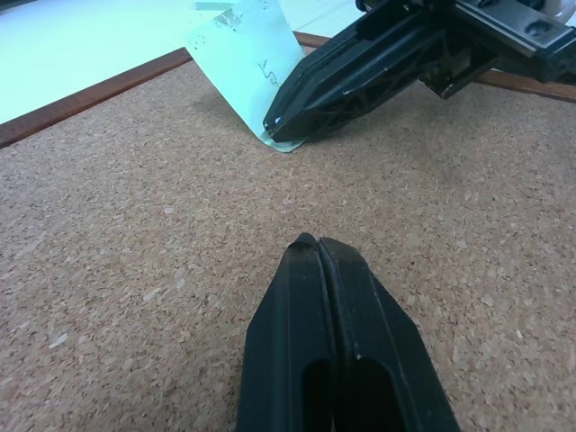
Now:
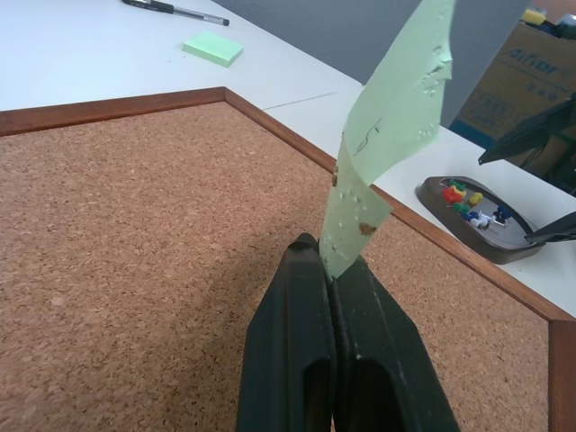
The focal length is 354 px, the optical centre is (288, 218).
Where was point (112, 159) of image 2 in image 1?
[170, 104]
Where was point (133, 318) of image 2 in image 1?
[235, 208]
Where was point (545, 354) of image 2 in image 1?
out of view
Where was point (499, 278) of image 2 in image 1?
out of view
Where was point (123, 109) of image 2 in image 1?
[162, 64]
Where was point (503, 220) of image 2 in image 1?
out of view
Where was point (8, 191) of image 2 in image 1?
[99, 148]
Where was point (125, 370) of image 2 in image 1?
[243, 244]
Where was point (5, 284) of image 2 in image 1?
[126, 208]
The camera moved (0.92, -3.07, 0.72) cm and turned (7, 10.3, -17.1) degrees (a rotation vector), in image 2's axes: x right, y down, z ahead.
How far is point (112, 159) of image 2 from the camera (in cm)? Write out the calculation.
Match in image 1: (170, 104)
Lens distortion: small
With the camera's turn undone = (170, 104) rotated by (-7, -10.3, 17.1) degrees = (136, 104)
Parallax in y = 104 - 159 = -55 px
Pixels from centre = 104 - 218 = -114 px
Depth = (focal length · move down - pixels from centre · move ahead) / parallax = (354 · (-3.07) - (-114) · 0.72) / (-55) = (-1086.78 - (-82.08)) / (-55) = -1004.7 / (-55) = 18.3 cm
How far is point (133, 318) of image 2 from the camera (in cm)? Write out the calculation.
Match in image 1: (235, 208)
Lens distortion: small
With the camera's turn undone = (235, 208) rotated by (-7, -10.3, 17.1) degrees = (167, 226)
Parallax in y = 226 - 318 = -92 px
Pixels from centre = 226 - 218 = 8 px
Depth = (focal length · move down - pixels from centre · move ahead) / parallax = (354 · (-3.07) - 8 · 0.72) / (-92) = (-1086.78 - 5.76) / (-92) = -1092.54 / (-92) = 11.9 cm
